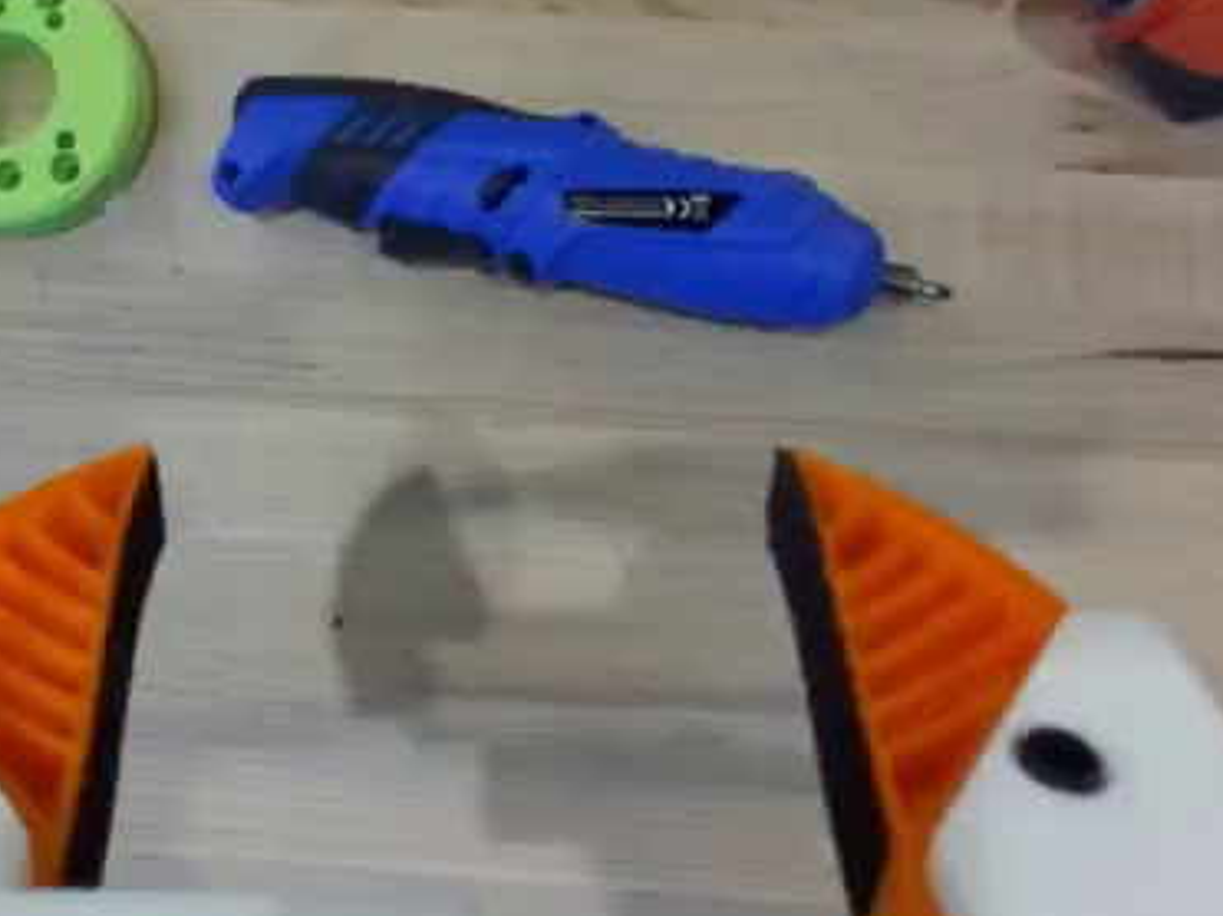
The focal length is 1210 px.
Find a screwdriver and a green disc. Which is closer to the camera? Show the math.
Screwdriver: pixel (545, 205), depth ~ 35.2 cm
Green disc: pixel (11, 87), depth ~ 40.4 cm
Comparison: 35.2 < 40.4
Closer to the camera: screwdriver
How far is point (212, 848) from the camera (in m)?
0.385
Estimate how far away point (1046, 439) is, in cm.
38.2
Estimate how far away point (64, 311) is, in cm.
40.0
